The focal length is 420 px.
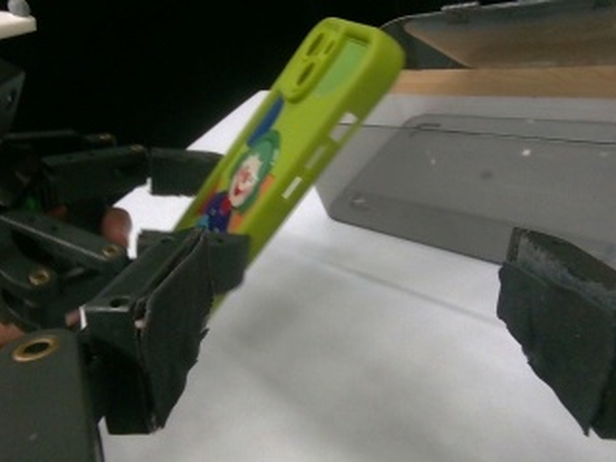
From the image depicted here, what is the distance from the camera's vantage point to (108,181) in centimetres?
20.0

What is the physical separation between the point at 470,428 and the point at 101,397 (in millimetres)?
187

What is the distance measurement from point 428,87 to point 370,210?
0.568ft

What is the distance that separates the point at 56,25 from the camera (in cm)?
80.8

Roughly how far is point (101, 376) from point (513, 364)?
0.208m

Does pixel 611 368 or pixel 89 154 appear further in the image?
pixel 89 154

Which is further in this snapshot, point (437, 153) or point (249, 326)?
point (249, 326)

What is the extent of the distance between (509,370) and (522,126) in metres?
0.225

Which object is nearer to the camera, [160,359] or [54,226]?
[160,359]

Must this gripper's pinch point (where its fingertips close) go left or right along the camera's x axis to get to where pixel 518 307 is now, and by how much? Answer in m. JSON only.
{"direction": "right", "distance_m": 0.036}

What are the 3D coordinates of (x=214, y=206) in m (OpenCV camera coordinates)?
(-0.044, -0.012, 0.200)

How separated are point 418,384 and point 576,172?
0.139 metres

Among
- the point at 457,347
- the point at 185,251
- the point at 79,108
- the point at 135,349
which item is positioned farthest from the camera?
the point at 79,108

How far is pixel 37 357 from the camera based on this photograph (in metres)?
0.062

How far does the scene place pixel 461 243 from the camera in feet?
0.886

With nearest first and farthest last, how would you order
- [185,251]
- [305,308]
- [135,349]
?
[135,349] < [185,251] < [305,308]

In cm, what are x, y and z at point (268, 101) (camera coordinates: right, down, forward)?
(-1.9, -6.3, 20.4)

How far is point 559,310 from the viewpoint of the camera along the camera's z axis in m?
0.079

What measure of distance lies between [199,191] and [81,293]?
0.090 m

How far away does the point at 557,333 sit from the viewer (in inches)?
3.13

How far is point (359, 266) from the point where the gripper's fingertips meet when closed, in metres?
0.195

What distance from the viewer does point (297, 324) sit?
0.936ft

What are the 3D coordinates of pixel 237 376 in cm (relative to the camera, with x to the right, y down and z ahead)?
(-4.6, 9.4, 27.2)

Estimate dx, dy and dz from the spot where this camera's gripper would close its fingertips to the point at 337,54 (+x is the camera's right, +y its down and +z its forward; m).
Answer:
(0.002, -0.080, 0.062)

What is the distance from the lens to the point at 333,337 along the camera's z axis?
267 mm

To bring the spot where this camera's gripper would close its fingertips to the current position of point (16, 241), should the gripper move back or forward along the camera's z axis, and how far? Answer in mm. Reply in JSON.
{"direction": "forward", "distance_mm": 32}

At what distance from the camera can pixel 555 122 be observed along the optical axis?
34.0 cm
